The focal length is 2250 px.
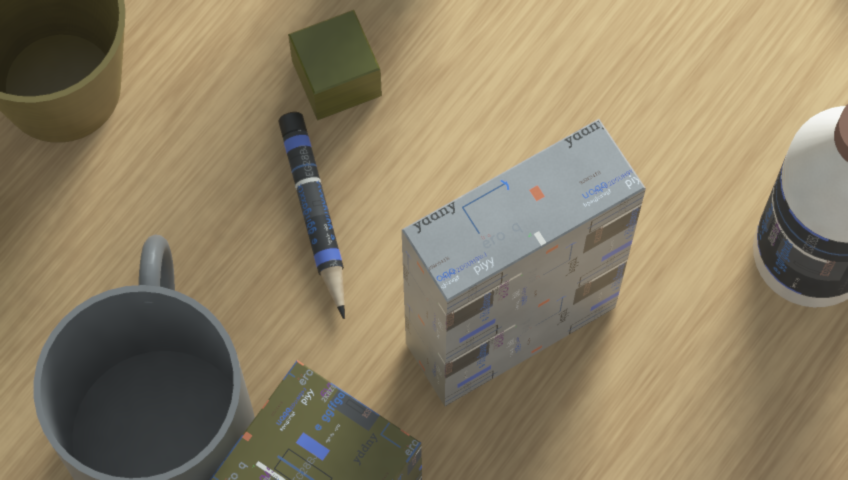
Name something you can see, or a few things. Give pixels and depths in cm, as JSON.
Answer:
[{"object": "box", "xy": [519, 261], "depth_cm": 93.1}, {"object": "cube", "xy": [335, 64], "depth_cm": 110.3}]

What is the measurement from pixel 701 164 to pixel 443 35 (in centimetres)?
14.7

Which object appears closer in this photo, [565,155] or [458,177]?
[565,155]

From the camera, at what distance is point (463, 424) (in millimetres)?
1079

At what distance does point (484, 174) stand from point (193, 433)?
194 mm

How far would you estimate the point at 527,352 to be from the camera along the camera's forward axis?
1077 millimetres

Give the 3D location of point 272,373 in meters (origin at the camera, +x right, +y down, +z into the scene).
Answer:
(-0.073, 0.064, 1.087)

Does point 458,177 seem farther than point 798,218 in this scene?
Yes

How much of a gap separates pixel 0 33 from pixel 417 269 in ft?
0.949

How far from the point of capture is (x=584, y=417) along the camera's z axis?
3.542 ft

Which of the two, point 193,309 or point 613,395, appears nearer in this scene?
point 193,309

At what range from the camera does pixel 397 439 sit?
3.282 feet

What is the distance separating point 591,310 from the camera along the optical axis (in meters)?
1.075

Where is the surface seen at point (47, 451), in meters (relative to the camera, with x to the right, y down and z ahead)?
(-0.180, 0.101, 1.075)

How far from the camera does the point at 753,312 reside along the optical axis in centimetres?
109.7

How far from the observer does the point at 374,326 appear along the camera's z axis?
1095 millimetres

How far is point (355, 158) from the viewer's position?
112.4 centimetres

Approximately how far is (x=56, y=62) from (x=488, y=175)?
8.89 inches
